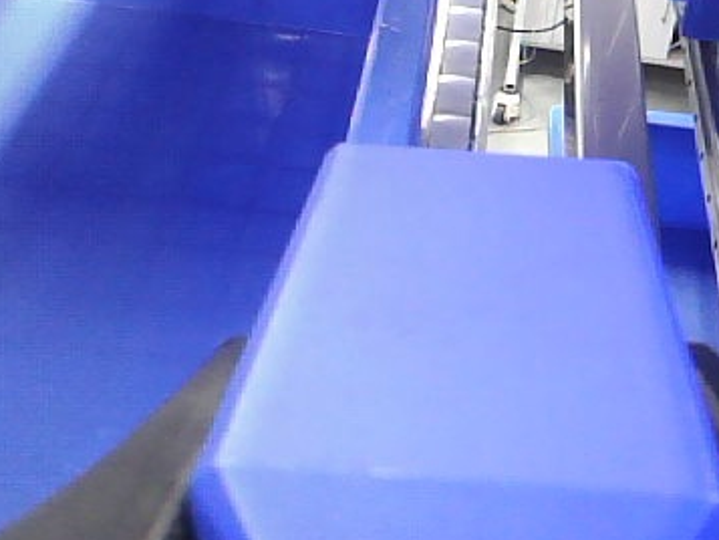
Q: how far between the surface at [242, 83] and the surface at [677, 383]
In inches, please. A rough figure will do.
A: 19 inches
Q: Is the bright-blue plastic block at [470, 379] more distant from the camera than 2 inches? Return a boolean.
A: True
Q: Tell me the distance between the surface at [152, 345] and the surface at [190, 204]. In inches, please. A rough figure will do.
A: 3 inches
